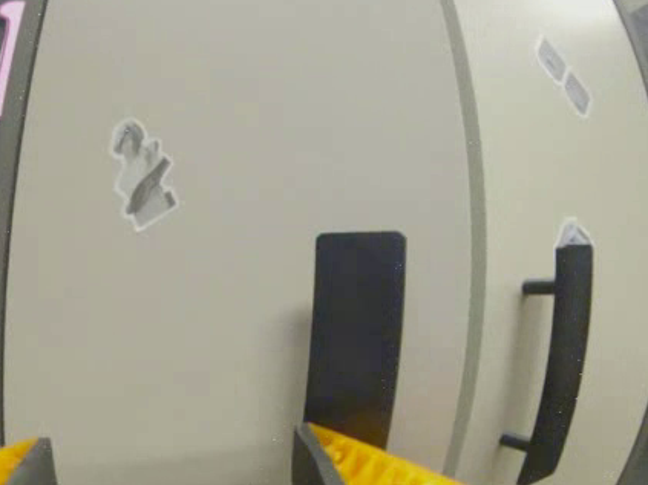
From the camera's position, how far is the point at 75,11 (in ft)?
0.89

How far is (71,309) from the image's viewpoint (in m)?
0.25

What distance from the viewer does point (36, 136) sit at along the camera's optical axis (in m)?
0.26

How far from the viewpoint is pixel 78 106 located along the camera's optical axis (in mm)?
261

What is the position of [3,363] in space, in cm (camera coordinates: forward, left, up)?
(24.9, 19.1, -9.3)

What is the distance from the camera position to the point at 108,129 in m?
0.26

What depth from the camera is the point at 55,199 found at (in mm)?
256

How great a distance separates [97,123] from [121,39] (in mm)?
67

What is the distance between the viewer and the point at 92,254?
249 millimetres

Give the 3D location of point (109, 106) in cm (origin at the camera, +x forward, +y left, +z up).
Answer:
(25.8, 12.4, 9.2)

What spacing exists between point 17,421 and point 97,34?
0.964 ft

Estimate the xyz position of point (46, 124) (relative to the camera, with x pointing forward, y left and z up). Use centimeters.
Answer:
(26.3, 17.2, 8.4)

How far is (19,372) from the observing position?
0.25 m

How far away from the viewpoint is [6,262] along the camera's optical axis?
0.26 meters
